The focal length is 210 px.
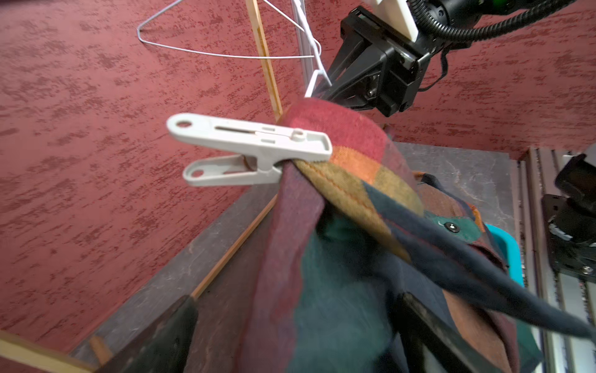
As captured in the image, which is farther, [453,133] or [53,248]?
[453,133]

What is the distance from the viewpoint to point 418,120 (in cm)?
74.9

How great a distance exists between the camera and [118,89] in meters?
0.425

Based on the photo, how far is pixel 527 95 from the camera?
0.561m

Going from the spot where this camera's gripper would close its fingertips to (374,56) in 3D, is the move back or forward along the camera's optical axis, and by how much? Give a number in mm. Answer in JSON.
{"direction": "forward", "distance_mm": 99}

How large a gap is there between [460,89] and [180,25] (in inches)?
31.00

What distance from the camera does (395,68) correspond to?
0.202 meters

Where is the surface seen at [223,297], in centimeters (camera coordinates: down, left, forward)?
(23.0, 15.7, 45.9)

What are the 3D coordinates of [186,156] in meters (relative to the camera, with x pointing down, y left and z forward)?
(-0.072, 0.294, 0.563)

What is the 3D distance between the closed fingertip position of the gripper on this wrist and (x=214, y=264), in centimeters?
50.2

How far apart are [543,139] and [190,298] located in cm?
91.1

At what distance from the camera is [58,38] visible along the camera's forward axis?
35.1 cm

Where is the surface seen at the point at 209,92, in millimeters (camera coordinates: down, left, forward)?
(-237, 237, 576)

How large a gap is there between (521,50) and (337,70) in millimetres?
643

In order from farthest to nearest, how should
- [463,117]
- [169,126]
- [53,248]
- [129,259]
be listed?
[463,117], [129,259], [53,248], [169,126]

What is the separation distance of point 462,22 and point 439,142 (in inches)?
25.21

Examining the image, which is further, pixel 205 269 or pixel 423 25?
pixel 205 269

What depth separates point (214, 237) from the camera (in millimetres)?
604

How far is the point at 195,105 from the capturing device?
55.3 centimetres

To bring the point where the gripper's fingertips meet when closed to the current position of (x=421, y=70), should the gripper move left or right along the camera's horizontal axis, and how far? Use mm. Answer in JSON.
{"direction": "right", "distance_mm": 116}

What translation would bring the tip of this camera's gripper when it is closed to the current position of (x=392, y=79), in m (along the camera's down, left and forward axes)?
(-0.149, -0.097, 0.115)

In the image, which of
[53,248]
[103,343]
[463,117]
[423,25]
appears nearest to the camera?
[423,25]

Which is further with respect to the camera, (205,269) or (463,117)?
(463,117)

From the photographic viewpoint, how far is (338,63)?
21.3 cm

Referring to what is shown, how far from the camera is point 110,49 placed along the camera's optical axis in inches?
15.87

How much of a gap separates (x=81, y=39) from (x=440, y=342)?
599 mm

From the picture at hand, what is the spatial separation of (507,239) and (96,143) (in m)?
0.742
